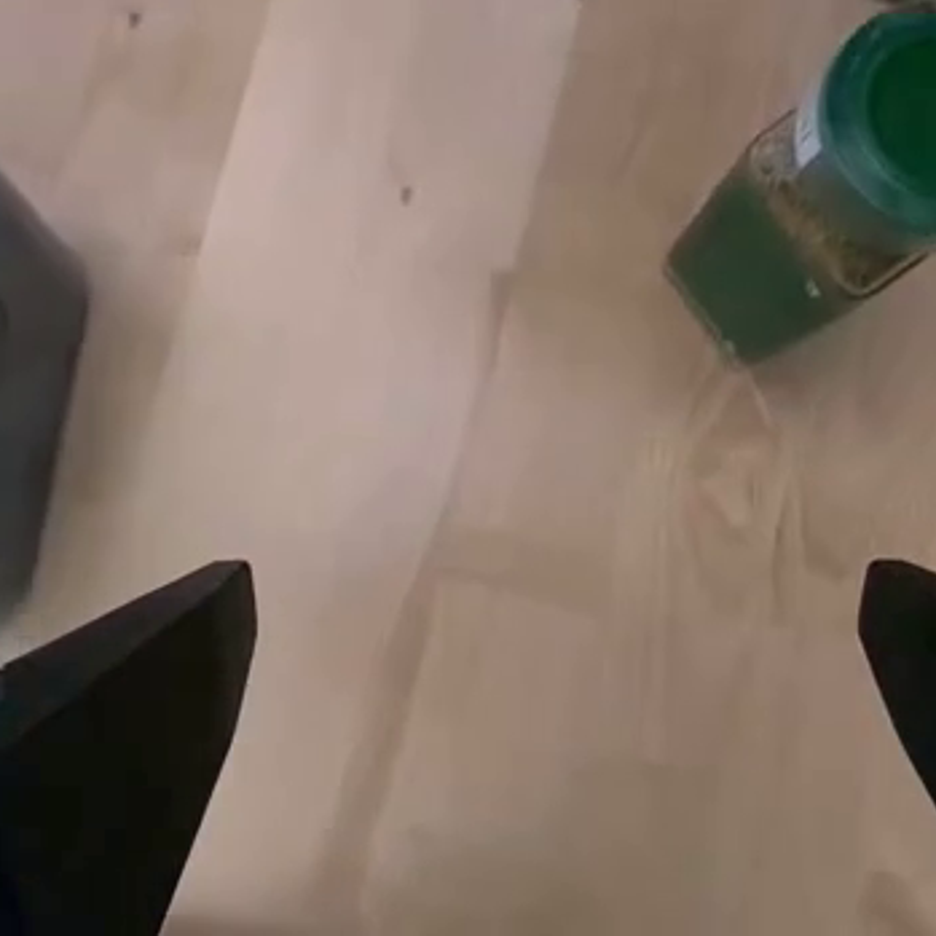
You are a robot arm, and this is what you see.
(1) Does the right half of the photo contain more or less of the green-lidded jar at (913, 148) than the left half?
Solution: More.
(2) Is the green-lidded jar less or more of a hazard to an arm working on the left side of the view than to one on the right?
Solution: Less.
